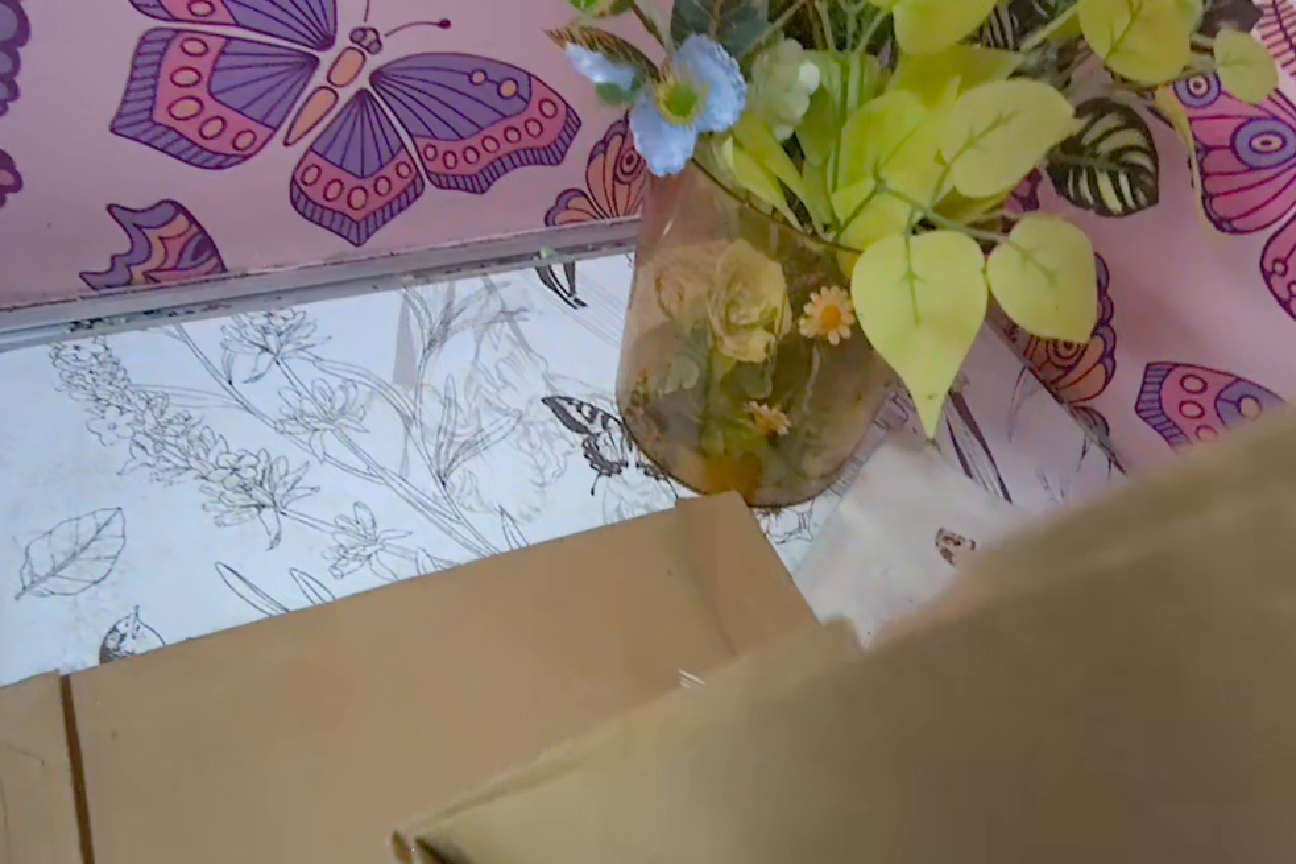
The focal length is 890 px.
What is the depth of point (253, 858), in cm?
31.6
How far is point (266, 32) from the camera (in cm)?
45.3
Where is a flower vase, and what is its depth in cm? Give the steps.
Position in the image: (752, 377)
Edge pixels: (632, 293), (868, 430)
Span in the image = √((868 − 632)² + (430 − 293)²) = 273 px
Actual span ≈ 13.7 cm
Depth = focal length × actual span ÷ span in the image = 890 × 13.7 ÷ 273 = 44.7 cm
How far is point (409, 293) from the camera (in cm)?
50.7
